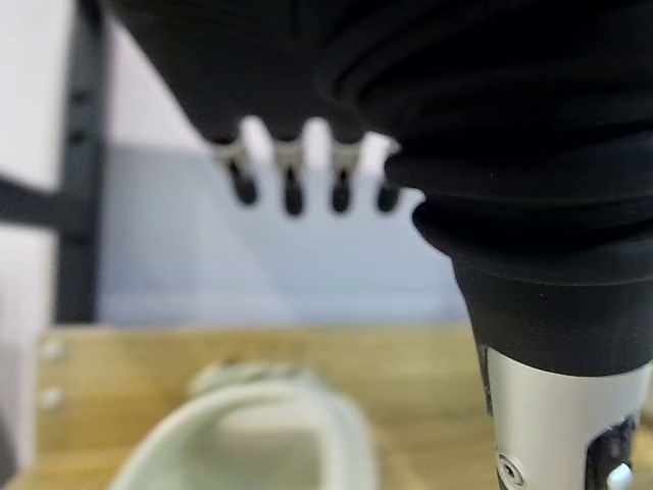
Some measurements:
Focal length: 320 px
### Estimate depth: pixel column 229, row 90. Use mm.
approximately 84 mm

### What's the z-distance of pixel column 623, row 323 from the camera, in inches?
approximately 2.8 in

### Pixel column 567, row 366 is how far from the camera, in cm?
approximately 7.9 cm

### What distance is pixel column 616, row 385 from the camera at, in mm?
approximately 78 mm

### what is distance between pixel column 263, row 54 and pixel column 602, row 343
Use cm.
approximately 10.0 cm

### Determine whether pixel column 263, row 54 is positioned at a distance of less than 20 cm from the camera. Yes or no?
yes

